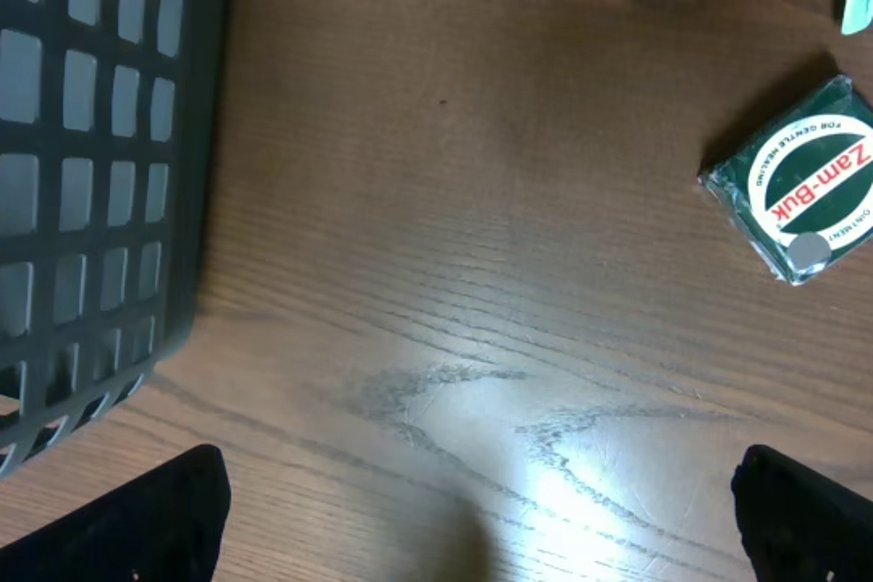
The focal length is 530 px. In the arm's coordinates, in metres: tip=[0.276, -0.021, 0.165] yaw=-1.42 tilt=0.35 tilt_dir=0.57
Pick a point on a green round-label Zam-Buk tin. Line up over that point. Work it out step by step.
Green round-label Zam-Buk tin: at (822, 180)
Spot straight below the gripper: (524, 310)
Gap right in the image ≈ 0.123 m
Gap up in the image ≈ 0.064 m
Image right, in the arm's axes = (cos(yaw), sin(yaw)) = (cos(-1.42), sin(-1.42)) = (0.150, -0.989)
Image up, in the arm's axes = (-sin(yaw), cos(yaw)) = (0.989, 0.150)
Move = gap right × image right + gap up × image up = 0.123 × (0.150, -0.989) + 0.064 × (0.989, 0.150) = (0.082, -0.112) m
Goal = tip + move = (0.276, -0.021) + (0.082, -0.112) = (0.358, -0.133) m
Length of the move = √(0.082² + (-0.112)²) = 0.139 m
Already lined up (within 0.02 m)? 0.139 ≥ 0.02, so no
